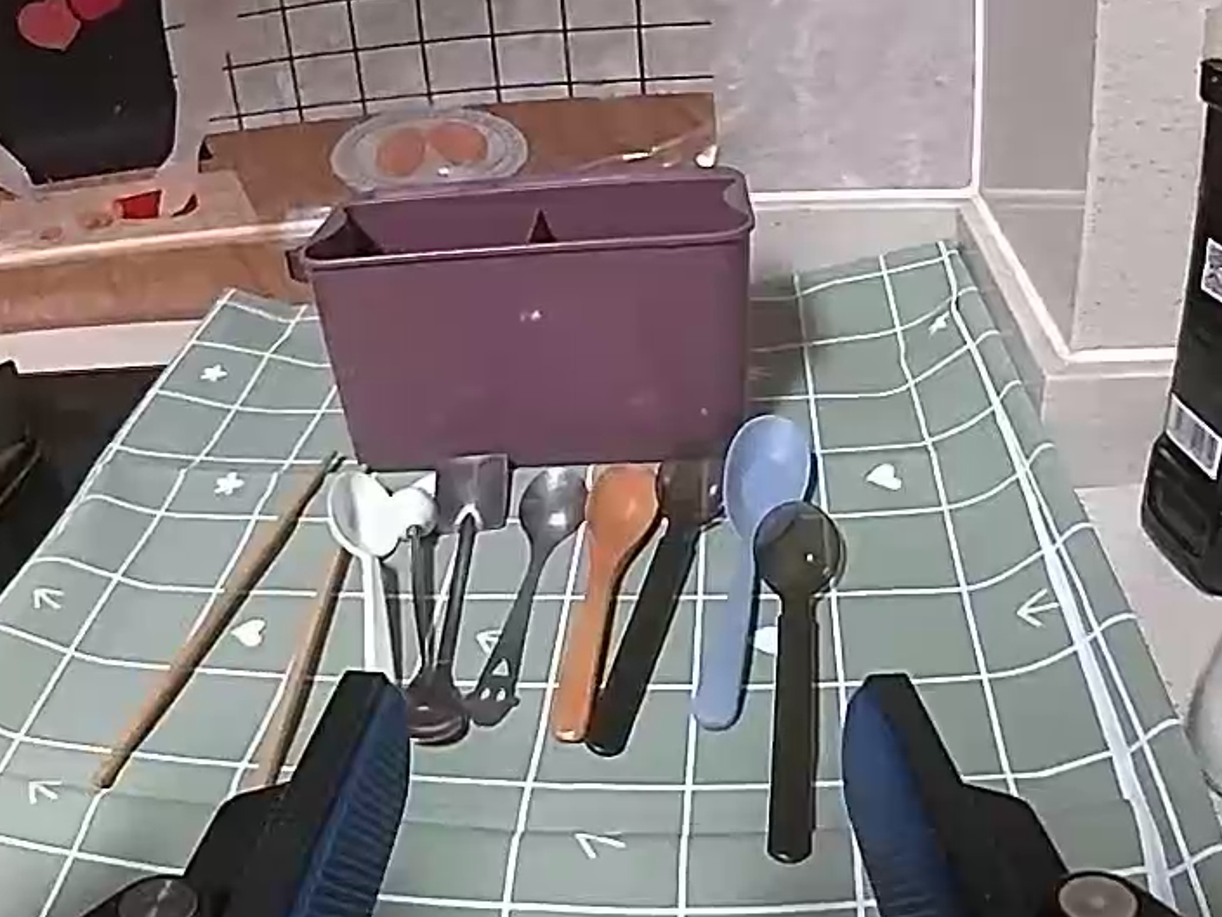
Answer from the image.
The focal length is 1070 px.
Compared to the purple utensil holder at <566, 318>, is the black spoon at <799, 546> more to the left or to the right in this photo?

right

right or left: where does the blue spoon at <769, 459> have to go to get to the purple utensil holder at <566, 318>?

left

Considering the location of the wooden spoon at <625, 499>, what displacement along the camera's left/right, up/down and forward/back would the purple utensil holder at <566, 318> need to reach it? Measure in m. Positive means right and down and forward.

+0.024, +0.074, +0.000

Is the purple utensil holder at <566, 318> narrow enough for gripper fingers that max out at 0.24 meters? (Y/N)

Y

